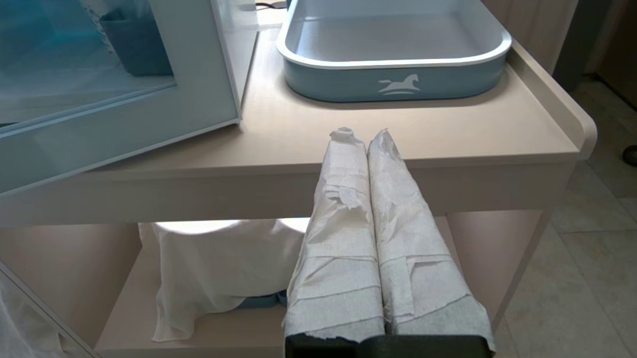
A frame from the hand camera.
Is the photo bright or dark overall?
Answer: It is fairly evenly lit and moderately bright, with darker areas at the upper right.
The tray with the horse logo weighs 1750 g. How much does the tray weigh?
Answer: The tray weighs 1750 g.
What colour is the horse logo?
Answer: The horse logo is white.
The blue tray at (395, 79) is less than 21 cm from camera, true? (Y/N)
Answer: N
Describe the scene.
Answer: Two gripper fingers wrapped in whitish tape reach toward a pale beige piece of furniture with a shelf below. A shallow tray with a horse logo sits on top, and a framed, see-through panel is at the left. White cloth hangs over something on the lower shelf, and a tiled floor is visible at the right.
